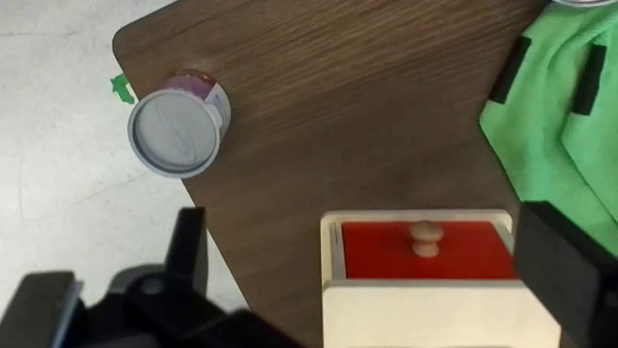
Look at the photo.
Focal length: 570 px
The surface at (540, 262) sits 14.9 centimeters from the camera.
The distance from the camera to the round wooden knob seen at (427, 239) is 42.8 centimeters.
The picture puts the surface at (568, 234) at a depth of 14.0 centimeters.
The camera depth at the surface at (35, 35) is 117.8 centimeters.
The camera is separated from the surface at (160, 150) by 41.6 centimeters.
